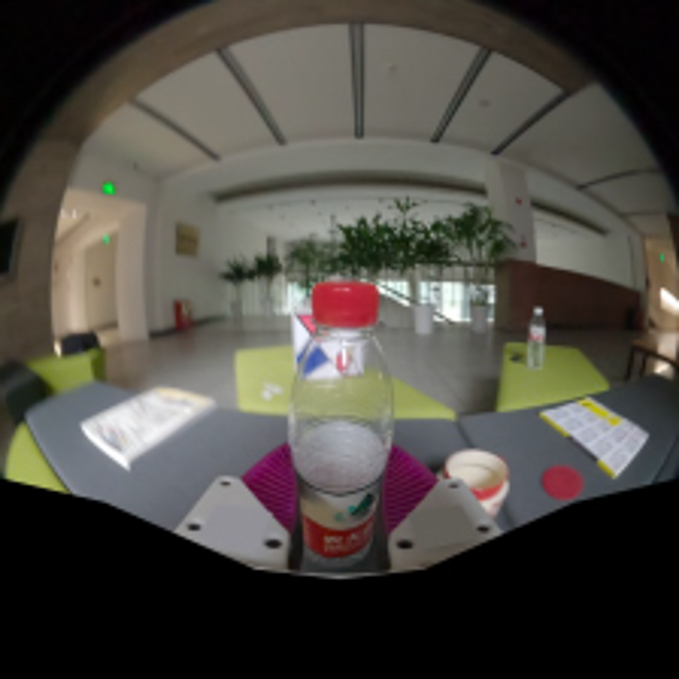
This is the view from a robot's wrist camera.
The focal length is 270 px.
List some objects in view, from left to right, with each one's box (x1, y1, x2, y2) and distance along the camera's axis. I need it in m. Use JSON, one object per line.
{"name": "white magazine", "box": [82, 388, 215, 470], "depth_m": 0.421}
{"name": "green potted plant", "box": [221, 258, 255, 318], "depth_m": 5.792}
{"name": "green ottoman", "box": [233, 346, 458, 421], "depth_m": 0.850}
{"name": "green potted plant", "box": [255, 255, 282, 315], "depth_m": 5.810}
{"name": "green potted plant", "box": [336, 215, 391, 282], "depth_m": 3.365}
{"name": "green potted plant", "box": [391, 197, 449, 333], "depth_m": 3.450}
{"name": "white paper cup", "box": [440, 449, 509, 515], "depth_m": 0.244}
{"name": "green potted plant", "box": [449, 203, 515, 333], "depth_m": 3.285}
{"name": "green ottoman", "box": [497, 343, 609, 412], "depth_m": 0.611}
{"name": "clear water bottle", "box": [527, 306, 546, 370], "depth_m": 0.790}

